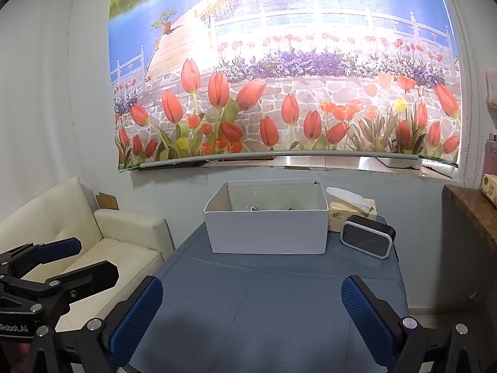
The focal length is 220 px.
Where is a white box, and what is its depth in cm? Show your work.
Location: (272, 230)
Endpoints: (204, 216), (327, 216)
Span in pixels = 327 - 204 = 123 px
Actual span ~ 28.0 cm
Depth = focal length * actual span / span in pixels = 220 * 28.0 / 123 = 50.1 cm
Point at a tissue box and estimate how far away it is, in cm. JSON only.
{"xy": [340, 211], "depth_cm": 53.2}
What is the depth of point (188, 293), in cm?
43.0
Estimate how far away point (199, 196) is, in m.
0.912
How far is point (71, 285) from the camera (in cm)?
8.9
